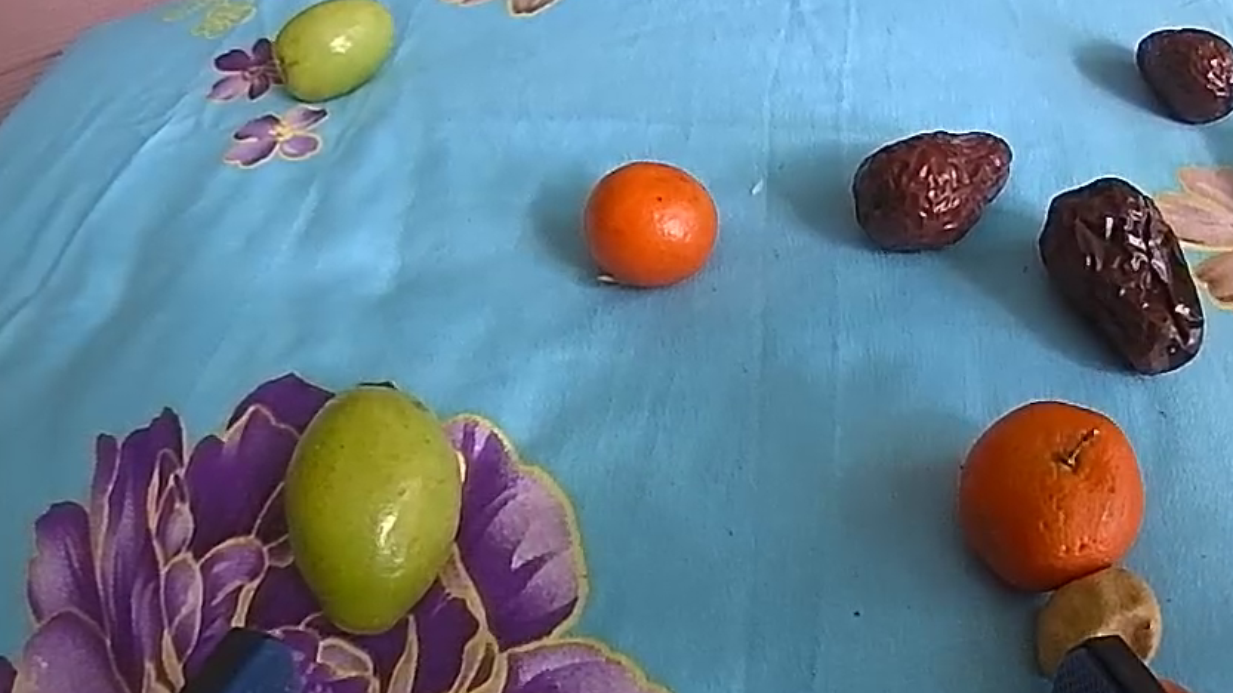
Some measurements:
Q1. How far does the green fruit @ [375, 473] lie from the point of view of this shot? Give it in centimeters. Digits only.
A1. 17.6

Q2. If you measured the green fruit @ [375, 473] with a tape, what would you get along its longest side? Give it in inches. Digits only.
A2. 2.1

